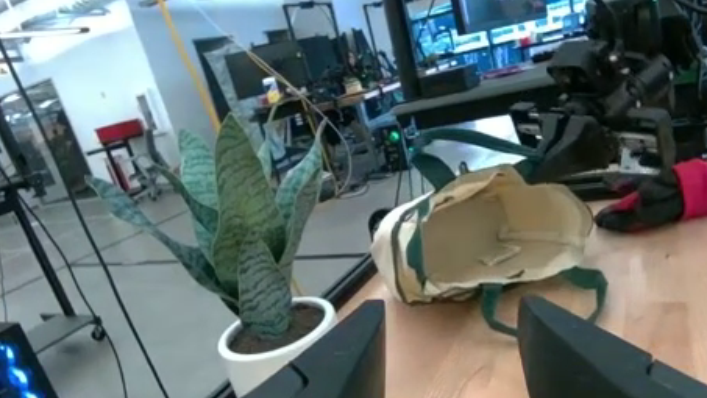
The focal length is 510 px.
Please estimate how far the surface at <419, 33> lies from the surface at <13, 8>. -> 591.4 cm
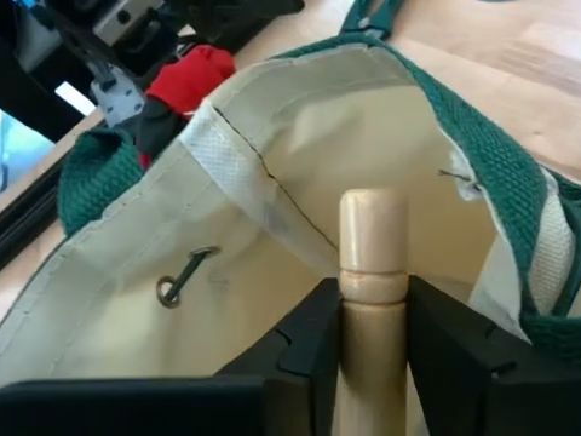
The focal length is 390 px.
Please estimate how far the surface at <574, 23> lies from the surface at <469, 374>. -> 28.0 cm
